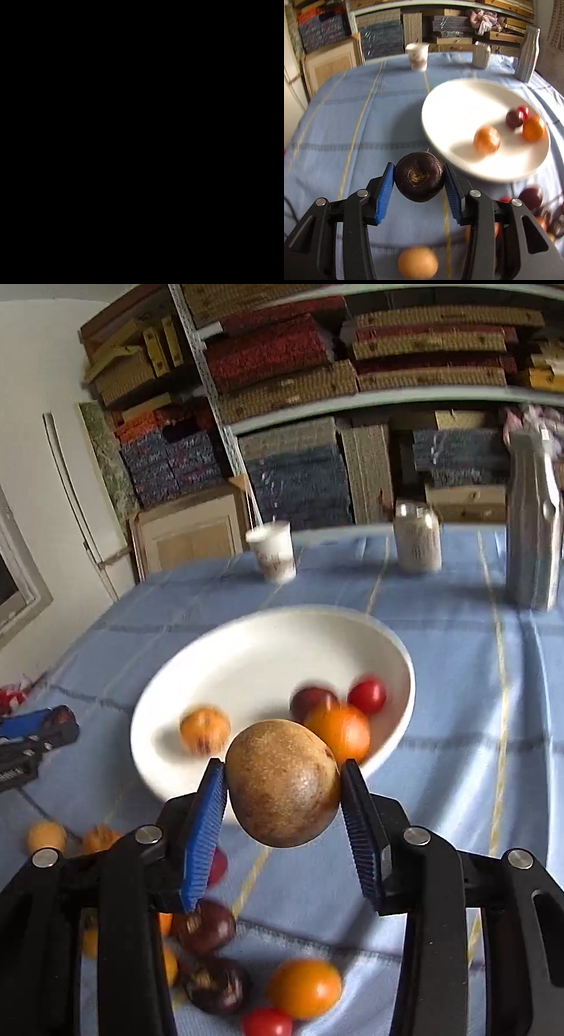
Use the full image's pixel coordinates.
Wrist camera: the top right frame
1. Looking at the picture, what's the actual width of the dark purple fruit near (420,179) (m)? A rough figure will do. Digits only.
0.04
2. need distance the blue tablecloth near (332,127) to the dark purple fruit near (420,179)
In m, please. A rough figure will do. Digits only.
0.27
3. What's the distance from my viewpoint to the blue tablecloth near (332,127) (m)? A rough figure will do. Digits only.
0.29
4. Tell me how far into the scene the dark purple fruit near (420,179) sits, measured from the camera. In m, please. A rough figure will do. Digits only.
0.10
